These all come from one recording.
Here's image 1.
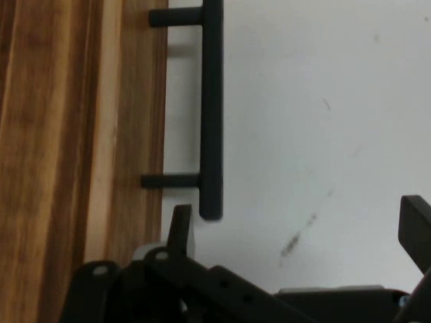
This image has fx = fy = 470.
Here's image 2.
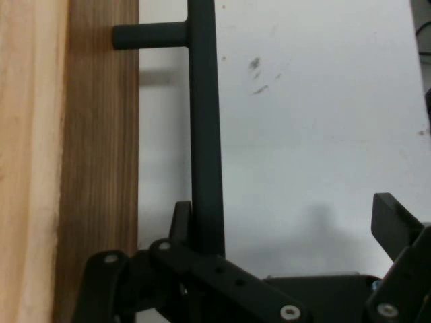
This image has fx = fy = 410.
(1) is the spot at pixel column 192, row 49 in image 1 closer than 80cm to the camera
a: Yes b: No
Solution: a
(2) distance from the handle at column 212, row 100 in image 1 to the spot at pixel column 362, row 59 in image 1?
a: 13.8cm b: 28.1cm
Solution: a
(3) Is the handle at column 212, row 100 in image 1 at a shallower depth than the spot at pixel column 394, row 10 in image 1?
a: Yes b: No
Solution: a
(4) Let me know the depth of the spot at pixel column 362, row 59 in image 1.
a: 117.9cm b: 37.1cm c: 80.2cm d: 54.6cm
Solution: b
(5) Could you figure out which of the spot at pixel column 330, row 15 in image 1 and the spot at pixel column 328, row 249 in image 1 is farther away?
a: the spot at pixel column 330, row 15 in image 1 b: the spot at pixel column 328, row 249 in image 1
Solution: a
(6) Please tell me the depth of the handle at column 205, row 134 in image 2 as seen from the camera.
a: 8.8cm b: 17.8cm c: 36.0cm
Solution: b
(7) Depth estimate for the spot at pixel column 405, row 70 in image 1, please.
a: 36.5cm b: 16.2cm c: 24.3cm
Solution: a
